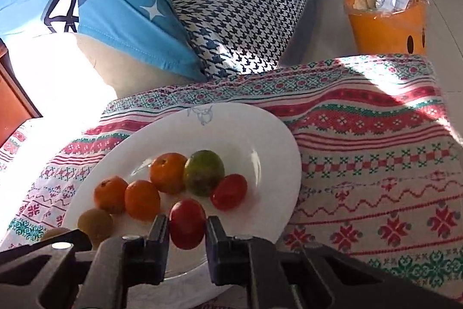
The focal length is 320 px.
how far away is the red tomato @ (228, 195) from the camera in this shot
roughly 20.5 centimetres
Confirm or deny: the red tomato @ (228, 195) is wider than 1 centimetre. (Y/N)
Y
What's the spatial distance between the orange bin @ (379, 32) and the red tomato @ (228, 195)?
roughly 54.9 centimetres
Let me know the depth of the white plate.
roughly 24.3 centimetres
